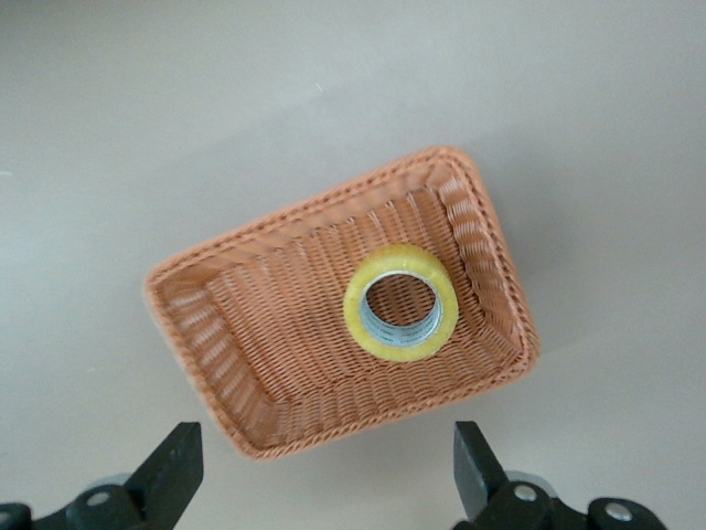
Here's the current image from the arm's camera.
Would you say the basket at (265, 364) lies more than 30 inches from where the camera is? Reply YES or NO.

NO

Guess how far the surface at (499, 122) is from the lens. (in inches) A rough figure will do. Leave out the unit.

16

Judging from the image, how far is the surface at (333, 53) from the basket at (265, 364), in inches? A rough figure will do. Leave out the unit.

13

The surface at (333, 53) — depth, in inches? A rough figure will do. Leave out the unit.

16

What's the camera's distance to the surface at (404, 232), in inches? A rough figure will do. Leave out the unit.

17

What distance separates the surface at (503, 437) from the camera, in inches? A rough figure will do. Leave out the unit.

20

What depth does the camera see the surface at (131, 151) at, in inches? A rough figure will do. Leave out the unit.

18

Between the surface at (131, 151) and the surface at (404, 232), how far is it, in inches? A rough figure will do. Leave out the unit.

12

